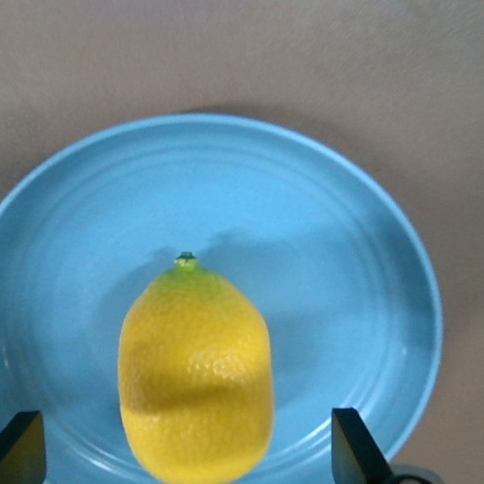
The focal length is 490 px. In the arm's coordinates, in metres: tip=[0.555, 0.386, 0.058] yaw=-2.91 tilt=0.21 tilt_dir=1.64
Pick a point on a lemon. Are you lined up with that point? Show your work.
Lemon: at (193, 371)
Spot straight below the gripper: (189, 416)
Offset right in the picture ≈ 0.001 m
Offset up in the picture ≈ 0.015 m
Picture right, in the arm's axes = (cos(yaw), sin(yaw)) = (cos(-2.91), sin(-2.91)) = (-0.973, -0.230)
Picture up, in the arm's axes = (-sin(yaw), cos(yaw)) = (0.230, -0.973)
Move = offset right × picture right + offset up × picture up = 0.001 × (-0.973, -0.230) + 0.015 × (0.230, -0.973) = (0.002, -0.015) m
New position = tip + move = (0.555, 0.386) + (0.002, -0.015) = (0.557, 0.371) m
Distance to move = √(0.002² + (-0.015)²) = 0.015 m
Lined up (within 0.02 m)? 0.015 < 0.02, so yes
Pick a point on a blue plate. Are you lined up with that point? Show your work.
Blue plate: at (66, 250)
Spot straight below the gripper: (189, 416)
Offset right in the picture ≈ -0.054 m
Offset up in the picture ≈ 0.041 m
Picture right, in the arm's axes = (cos(yaw), sin(yaw)) = (cos(-2.91), sin(-2.91)) = (-0.973, -0.230)
Picture up, in the arm's axes = (-sin(yaw), cos(yaw)) = (0.230, -0.973)
Move = offset right × picture right + offset up × picture up = -0.054 × (-0.973, -0.230) + 0.041 × (0.230, -0.973) = (0.062, -0.027) m
New position = tip + move = (0.555, 0.386) + (0.062, -0.027) = (0.617, 0.359) m
Distance to move = √(0.062² + (-0.027)²) = 0.068 m
Lined up (within 0.02 m)? 0.068 ≥ 0.02, so no
